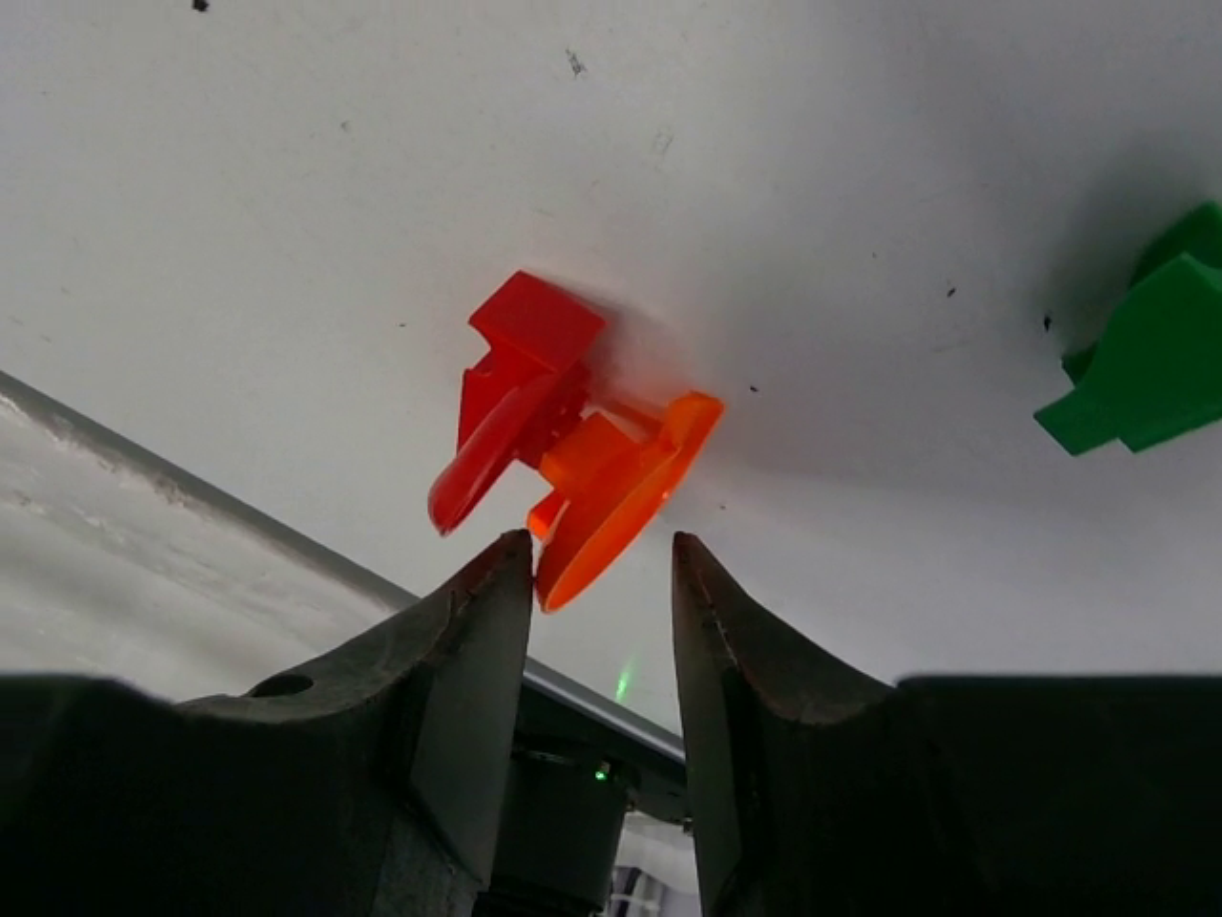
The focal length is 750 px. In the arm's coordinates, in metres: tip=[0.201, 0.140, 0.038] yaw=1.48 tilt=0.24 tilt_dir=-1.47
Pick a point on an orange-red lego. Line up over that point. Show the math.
Orange-red lego: pixel (573, 440)
Going straight down, the gripper lands at: (599, 547)
Error right in the picture ~ -0.008 m
Error up in the picture ~ 0.015 m
Picture right, in the arm's axes = (cos(yaw), sin(yaw)) = (cos(1.48), sin(1.48)) = (0.091, 0.996)
Picture up, in the arm's axes = (-sin(yaw), cos(yaw)) = (-0.996, 0.091)
Move = error right * picture right + error up * picture up = -0.008 * (0.091, 0.996) + 0.015 * (-0.996, 0.091) = (-0.016, -0.007) m
Target = tip + move = (0.201, 0.140) + (-0.016, -0.007) = (0.185, 0.133) m
Distance to move = sqrt((-0.016)**2 + (-0.007)**2) = 0.017 m
Already lined up (within 0.02 m)? 0.017 < 0.02, so yes
